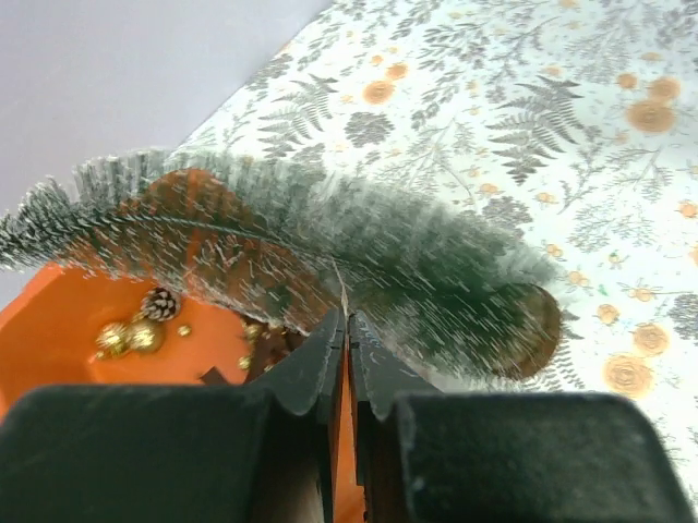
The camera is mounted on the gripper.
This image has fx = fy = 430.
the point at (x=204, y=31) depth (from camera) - 52.2 centimeters.
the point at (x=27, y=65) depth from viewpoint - 41.0 centimeters.
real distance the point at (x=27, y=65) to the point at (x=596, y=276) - 58.9 centimeters.
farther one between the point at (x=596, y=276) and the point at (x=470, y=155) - The point at (x=470, y=155).
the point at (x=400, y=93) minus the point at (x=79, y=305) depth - 10.4 centimeters.
